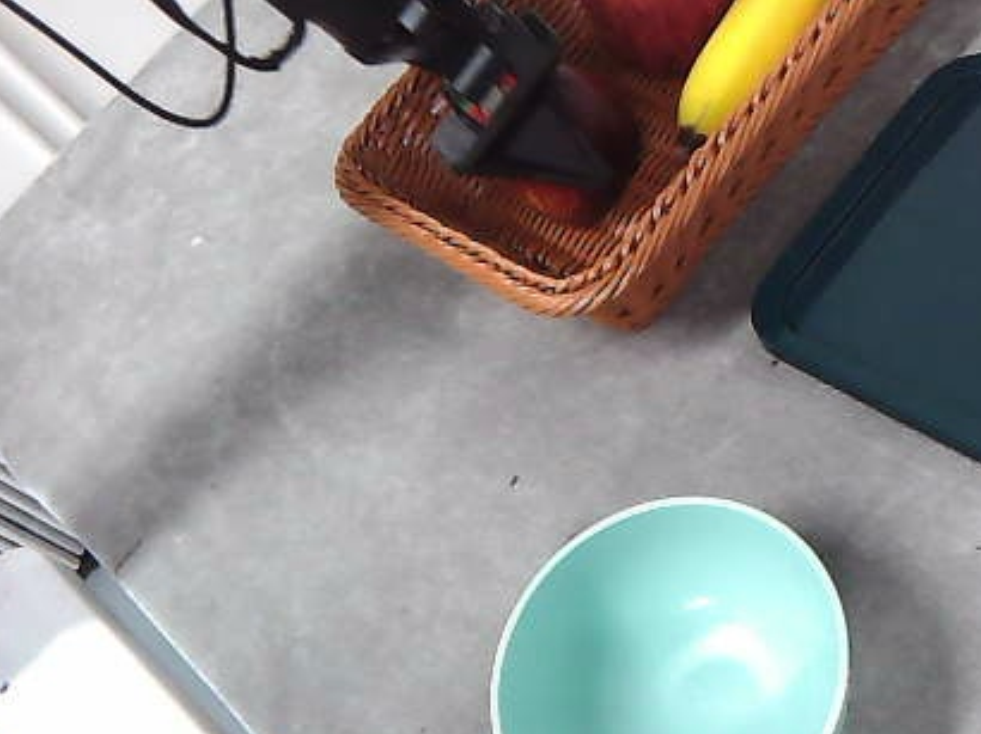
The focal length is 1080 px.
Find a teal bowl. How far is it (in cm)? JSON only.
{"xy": [671, 665], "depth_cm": 39.3}
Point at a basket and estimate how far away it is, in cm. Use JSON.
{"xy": [613, 271], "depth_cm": 41.6}
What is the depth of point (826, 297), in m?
0.446
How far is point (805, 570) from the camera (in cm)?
34.6
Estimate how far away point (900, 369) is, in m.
0.417
